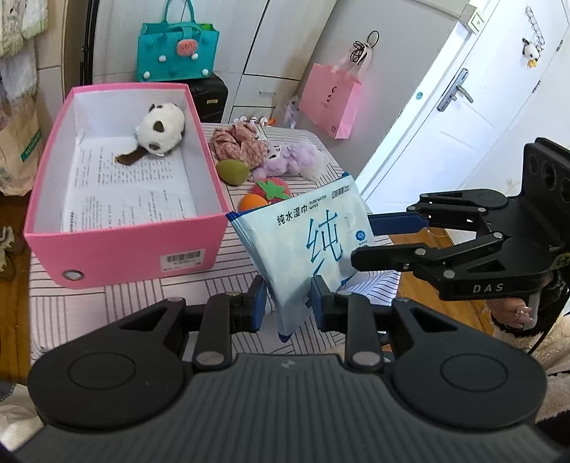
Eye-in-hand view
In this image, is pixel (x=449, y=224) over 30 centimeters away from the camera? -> Nope.
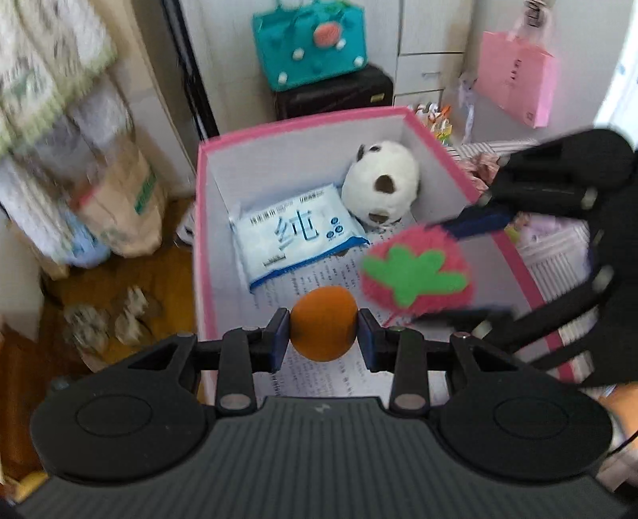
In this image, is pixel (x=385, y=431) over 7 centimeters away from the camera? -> Nope.
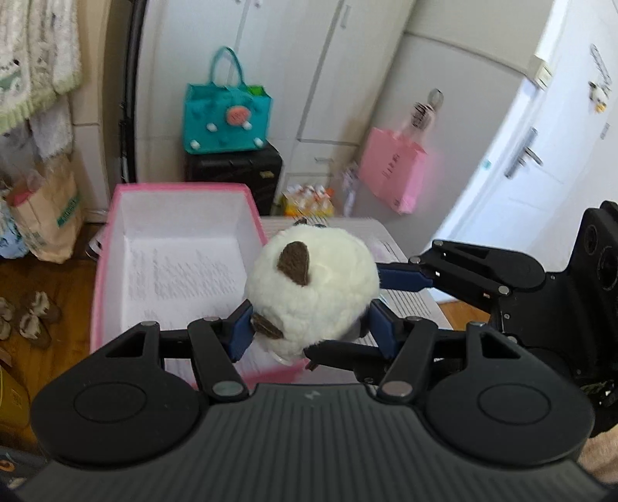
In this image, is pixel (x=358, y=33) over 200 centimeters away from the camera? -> Nope.
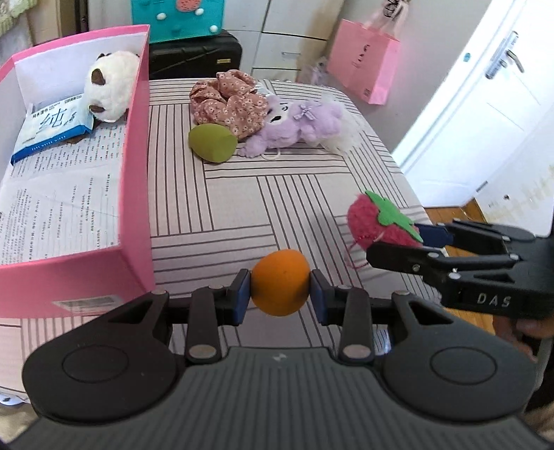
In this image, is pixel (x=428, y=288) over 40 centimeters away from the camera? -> Nope.
